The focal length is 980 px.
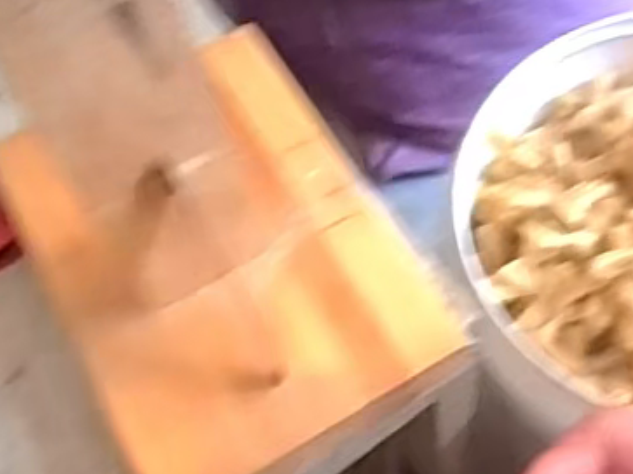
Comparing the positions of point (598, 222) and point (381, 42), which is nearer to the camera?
point (598, 222)

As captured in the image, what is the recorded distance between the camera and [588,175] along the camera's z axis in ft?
2.04

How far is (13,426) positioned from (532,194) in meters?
0.32

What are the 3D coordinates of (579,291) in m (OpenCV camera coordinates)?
(0.147, 0.031, 0.533)

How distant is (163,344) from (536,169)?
306 millimetres

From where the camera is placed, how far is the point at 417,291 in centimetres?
40.5

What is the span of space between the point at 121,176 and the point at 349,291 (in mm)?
112

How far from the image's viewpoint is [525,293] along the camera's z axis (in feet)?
1.85

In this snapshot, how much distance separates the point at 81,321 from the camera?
1.396 feet

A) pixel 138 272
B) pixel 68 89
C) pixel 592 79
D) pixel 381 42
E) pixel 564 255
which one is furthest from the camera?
pixel 381 42

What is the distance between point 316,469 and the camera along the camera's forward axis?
44.2 centimetres

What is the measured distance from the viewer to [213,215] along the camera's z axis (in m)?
0.38

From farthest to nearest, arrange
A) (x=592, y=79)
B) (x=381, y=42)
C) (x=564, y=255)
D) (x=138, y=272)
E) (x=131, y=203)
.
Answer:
(x=381, y=42) → (x=592, y=79) → (x=564, y=255) → (x=138, y=272) → (x=131, y=203)

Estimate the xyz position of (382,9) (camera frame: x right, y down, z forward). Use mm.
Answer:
(63, -212, 928)

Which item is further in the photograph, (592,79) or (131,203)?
(592,79)

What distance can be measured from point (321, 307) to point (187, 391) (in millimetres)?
65

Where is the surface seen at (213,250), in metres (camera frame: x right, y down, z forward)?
(-0.039, 0.005, 0.381)

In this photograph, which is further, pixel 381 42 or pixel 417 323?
pixel 381 42

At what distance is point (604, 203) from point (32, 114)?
381 mm

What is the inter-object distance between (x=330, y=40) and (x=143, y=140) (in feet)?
2.17

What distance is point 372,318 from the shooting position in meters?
0.40

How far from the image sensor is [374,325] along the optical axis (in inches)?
15.85

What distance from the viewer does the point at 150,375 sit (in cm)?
40.5
